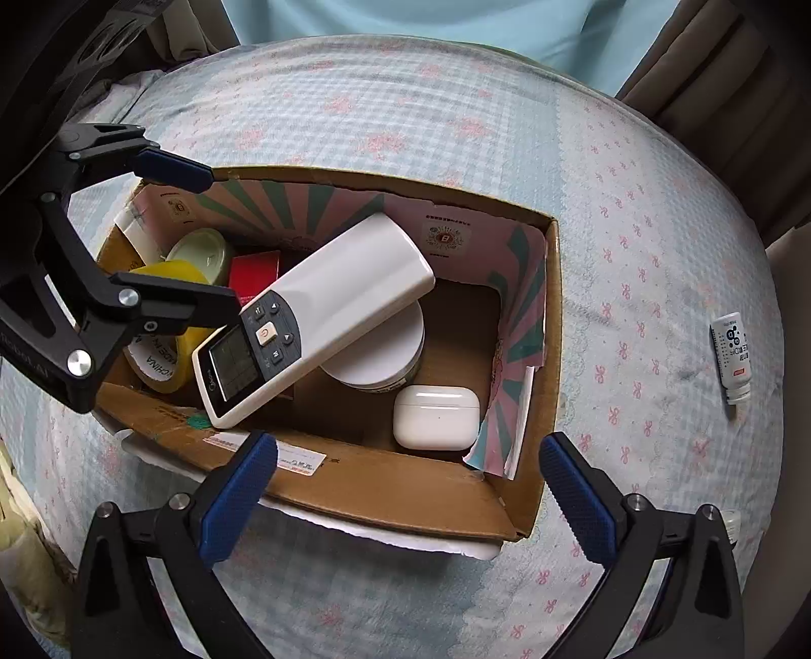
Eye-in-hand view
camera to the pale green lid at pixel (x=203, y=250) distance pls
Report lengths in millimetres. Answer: 196 mm
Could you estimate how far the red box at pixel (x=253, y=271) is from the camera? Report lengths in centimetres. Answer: 19.9 cm
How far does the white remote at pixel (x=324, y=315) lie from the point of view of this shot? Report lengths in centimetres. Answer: 15.9 cm
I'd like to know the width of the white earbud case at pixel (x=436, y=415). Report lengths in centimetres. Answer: 5.7 cm
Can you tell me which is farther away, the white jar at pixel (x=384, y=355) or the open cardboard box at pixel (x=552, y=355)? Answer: The white jar
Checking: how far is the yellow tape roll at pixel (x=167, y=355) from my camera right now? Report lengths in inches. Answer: 8.1 in
